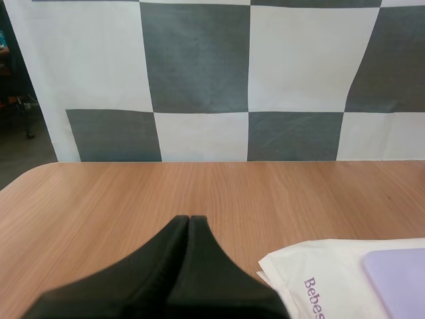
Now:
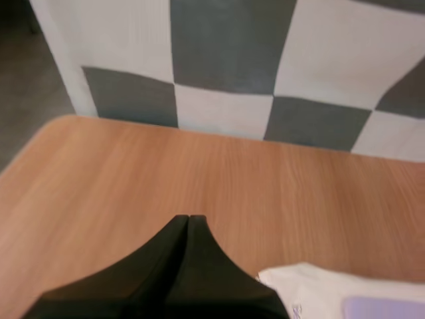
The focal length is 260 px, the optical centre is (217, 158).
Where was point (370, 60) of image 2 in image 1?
[325, 60]
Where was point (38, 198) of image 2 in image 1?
[2, 234]
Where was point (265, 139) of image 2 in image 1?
[249, 160]
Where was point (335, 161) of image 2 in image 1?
[322, 170]
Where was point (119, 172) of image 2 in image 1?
[98, 202]
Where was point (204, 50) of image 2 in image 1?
[178, 74]
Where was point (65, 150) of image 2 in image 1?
[42, 190]
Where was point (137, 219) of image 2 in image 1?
[116, 240]
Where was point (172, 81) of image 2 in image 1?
[151, 110]
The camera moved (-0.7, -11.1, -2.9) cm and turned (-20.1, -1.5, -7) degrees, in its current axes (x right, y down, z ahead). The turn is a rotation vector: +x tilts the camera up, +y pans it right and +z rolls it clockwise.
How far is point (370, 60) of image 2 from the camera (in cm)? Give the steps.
Same point in image 1: (325, 60)
Lens distortion: small
Without the rotation = (325, 60) rotated by (20.1, 1.5, 7) degrees = (379, -48)
Parallax in y = -48 - 60 = -108 px
Pixels from centre = -48 - 158 = -206 px
Depth = (focal length × move down - pixels from centre × move ahead) / parallax = (260 × (-11.1) - (-206) × (-2.9)) / (-108) = (-2886 - 597.4) / (-108) = -3483.4 / (-108) = 32.3 cm
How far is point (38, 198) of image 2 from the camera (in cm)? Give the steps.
Same point in image 1: (2, 234)
Lens distortion: small
Without the rotation = (2, 234) rotated by (20.1, 1.5, 7) degrees = (16, 115)
Parallax in y = 115 - 198 = -83 px
Pixels from centre = 115 - 158 = -43 px
Depth = (focal length × move down - pixels from centre × move ahead) / parallax = (260 × (-11.1) - (-43) × (-2.9)) / (-83) = (-2886 - 124.7) / (-83) = -3010.7 / (-83) = 36.3 cm
